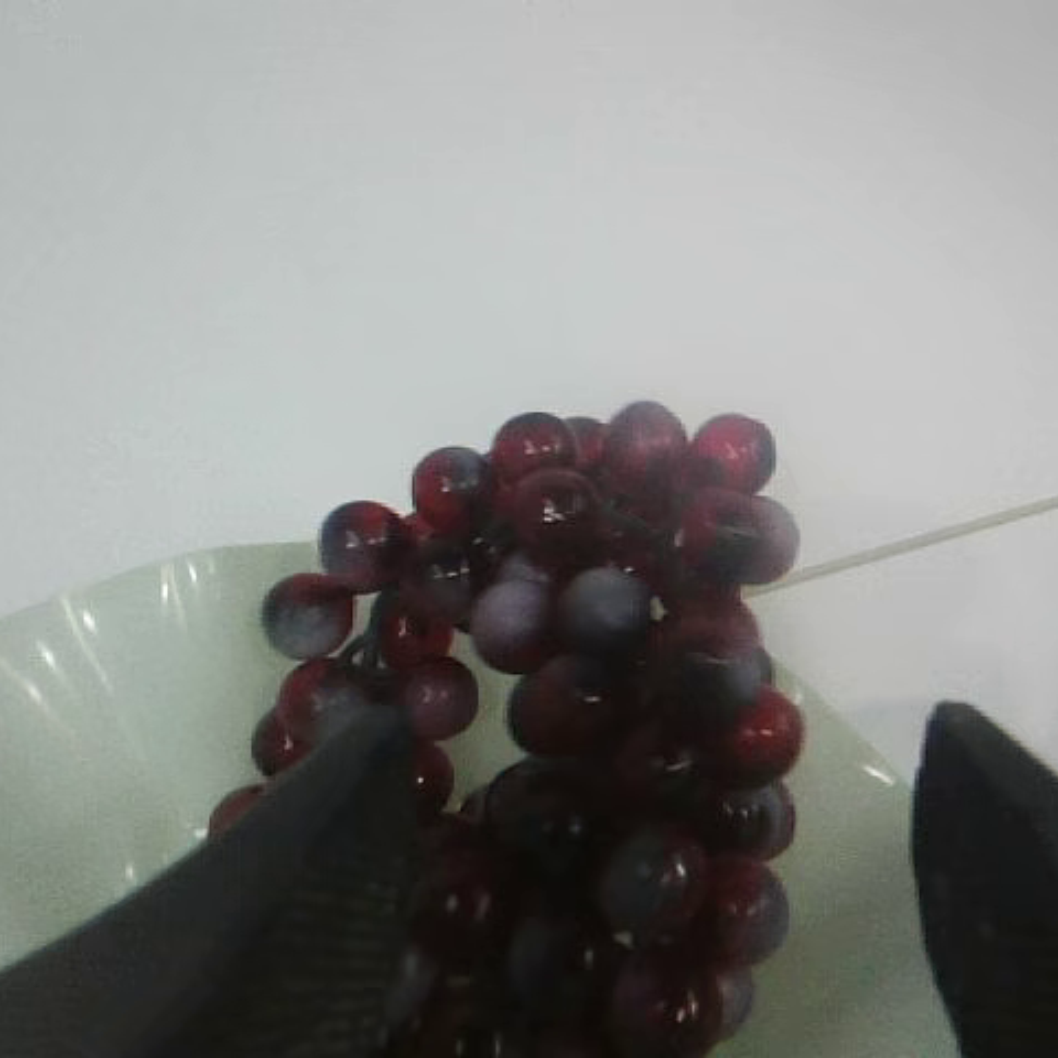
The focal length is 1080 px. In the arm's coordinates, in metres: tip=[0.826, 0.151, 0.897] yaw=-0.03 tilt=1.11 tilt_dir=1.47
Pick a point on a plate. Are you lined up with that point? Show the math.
Plate: at (73, 730)
Going straight down, the gripper lands at: (592, 991)
Offset right in the picture ≈ -0.102 m
Offset up in the picture ≈ 0.052 m
Picture right, in the arm's axes = (cos(yaw), sin(yaw)) = (cos(-0.03), sin(-0.03)) = (1.000, -0.030)
Picture up, in the arm's axes = (-sin(yaw), cos(yaw)) = (0.030, 1.000)
Move = offset right × picture right + offset up × picture up = -0.102 × (1.000, -0.030) + 0.052 × (0.030, 1.000) = (-0.100, 0.055) m
Goal = tip + move = (0.826, 0.151) + (-0.100, 0.055) = (0.726, 0.206) m
Length of the move = √((-0.100)² + 0.055²) = 0.114 m
Lined up (within 0.02 m)? 0.114 ≥ 0.02, so no
